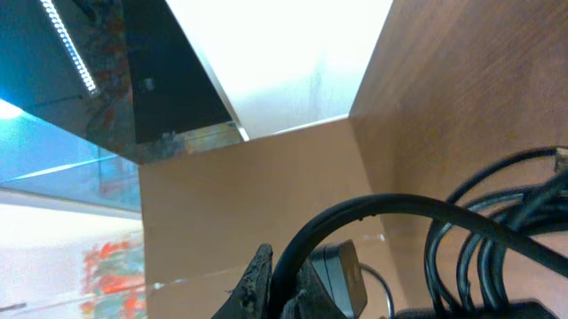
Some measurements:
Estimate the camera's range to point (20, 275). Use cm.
209.6 cm, roughly.
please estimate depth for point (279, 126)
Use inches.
Point (279, 126) sits about 37.3 in away.
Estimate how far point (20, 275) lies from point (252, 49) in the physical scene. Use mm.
About 2628 mm.
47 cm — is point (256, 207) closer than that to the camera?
no
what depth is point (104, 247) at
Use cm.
It's roughly 235.5 cm from the lens.
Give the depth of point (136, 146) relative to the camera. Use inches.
The depth is 40.6 in.
